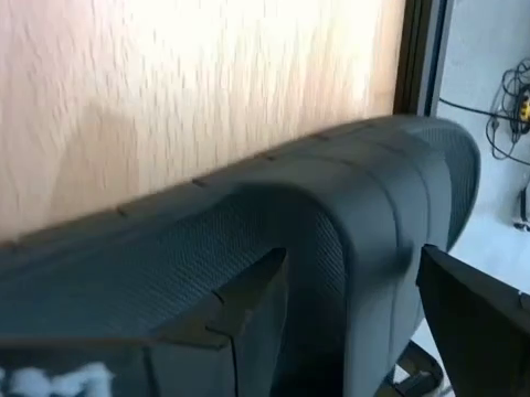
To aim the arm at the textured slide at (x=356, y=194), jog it 0 centimeters to the right and 2 centimeters up.
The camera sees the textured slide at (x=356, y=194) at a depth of 11 centimeters.
